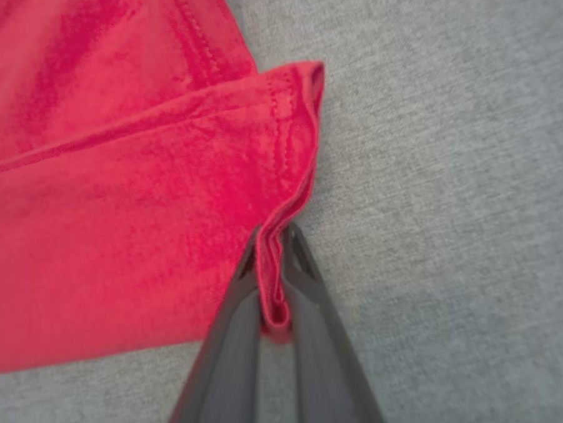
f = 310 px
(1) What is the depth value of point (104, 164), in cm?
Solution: 10.4cm
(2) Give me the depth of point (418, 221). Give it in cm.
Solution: 9.3cm
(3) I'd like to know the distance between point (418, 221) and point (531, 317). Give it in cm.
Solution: 3.8cm
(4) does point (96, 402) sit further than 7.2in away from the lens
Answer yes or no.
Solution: No
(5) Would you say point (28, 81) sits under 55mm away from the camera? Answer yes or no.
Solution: No
